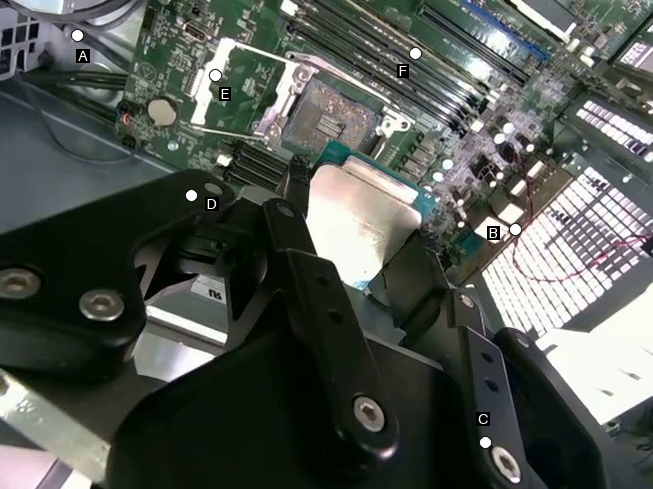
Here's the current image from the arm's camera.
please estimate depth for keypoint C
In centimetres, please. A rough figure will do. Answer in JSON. {"value_cm": 7}
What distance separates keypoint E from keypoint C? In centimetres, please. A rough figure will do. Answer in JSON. {"value_cm": 24}
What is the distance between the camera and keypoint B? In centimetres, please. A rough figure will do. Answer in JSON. {"value_cm": 32}
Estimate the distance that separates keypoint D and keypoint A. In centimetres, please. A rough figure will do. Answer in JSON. {"value_cm": 27}
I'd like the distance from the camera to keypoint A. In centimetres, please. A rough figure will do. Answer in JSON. {"value_cm": 28}
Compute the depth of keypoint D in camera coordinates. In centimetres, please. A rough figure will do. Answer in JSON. {"value_cm": 10}
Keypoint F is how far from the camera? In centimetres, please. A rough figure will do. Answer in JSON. {"value_cm": 27}
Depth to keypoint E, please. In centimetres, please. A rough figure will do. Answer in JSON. {"value_cm": 24}
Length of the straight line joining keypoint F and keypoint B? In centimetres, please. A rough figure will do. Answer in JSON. {"value_cm": 15}
